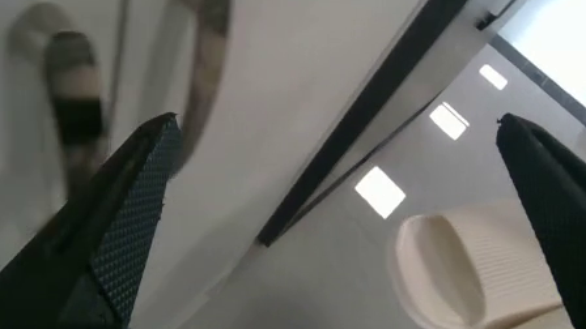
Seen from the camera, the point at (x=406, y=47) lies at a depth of 505 mm.
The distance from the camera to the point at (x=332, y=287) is 1018 mm.
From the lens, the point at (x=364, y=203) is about 1191 mm away.
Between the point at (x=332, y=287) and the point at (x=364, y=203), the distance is 273 mm.
